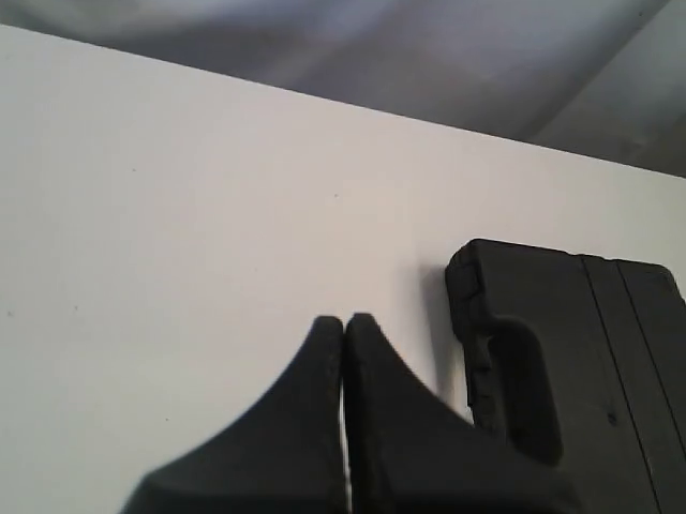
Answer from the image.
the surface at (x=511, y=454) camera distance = 6.5 centimetres
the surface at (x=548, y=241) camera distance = 56.8 centimetres
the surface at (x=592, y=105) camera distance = 82.0 centimetres
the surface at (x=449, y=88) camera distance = 81.9 centimetres
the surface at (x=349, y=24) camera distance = 71.7 centimetres
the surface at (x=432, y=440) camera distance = 6.8 centimetres
